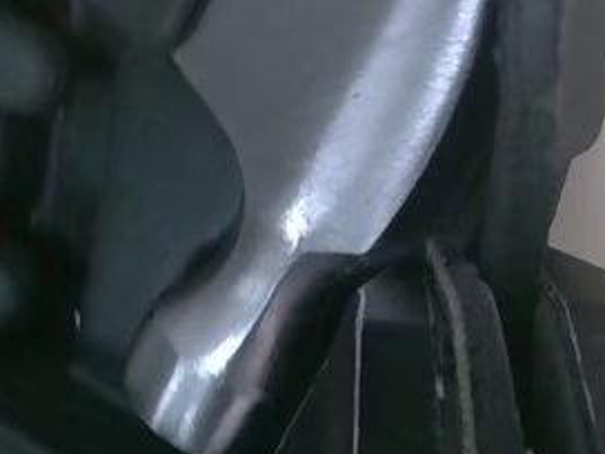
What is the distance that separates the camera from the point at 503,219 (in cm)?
8.3

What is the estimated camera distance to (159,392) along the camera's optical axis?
10.6 centimetres

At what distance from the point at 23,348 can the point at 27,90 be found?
43mm

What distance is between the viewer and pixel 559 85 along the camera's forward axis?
0.079 metres

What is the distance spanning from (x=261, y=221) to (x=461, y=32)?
0.031m

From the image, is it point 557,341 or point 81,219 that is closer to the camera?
point 557,341

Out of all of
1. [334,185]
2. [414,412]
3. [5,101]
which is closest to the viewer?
[414,412]

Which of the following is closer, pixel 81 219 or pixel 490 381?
pixel 490 381

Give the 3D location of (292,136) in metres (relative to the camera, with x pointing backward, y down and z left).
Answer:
(-0.094, -0.010, 0.001)

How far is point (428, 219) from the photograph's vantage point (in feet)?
0.295

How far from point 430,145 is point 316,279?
0.020 metres

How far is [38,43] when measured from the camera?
0.138 meters

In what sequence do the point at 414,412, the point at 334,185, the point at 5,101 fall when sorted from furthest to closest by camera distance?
the point at 5,101 → the point at 334,185 → the point at 414,412

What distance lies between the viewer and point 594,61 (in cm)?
8.2

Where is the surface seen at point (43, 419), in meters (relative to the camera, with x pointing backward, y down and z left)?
(-0.134, 0.028, 0.037)

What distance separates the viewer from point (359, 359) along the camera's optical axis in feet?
0.244

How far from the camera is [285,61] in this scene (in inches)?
3.71

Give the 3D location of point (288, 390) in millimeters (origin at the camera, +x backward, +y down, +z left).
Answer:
(-102, 19, 1)

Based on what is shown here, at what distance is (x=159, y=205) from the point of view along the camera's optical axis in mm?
124

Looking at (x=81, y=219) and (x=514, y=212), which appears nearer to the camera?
(x=514, y=212)

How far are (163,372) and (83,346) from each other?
4.5 centimetres
